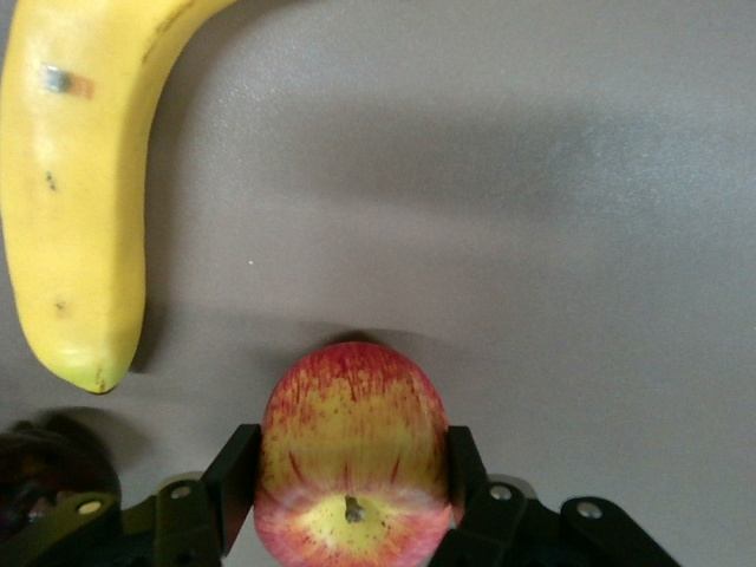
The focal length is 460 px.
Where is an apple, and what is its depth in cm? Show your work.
Location: (352, 489)
Opposite edges: (261, 454), (445, 454)
Apparent size = 445 − 261 = 184 px
Actual size ≈ 5.6 cm
Distance from the camera = focal length × actual size ÷ apparent size = 460 × 5.6 ÷ 184 = 14.0 cm
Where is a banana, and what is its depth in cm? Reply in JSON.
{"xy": [88, 62], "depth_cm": 11.4}
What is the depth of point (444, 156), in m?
0.16
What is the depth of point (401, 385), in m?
0.15
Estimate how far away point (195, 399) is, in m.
0.19
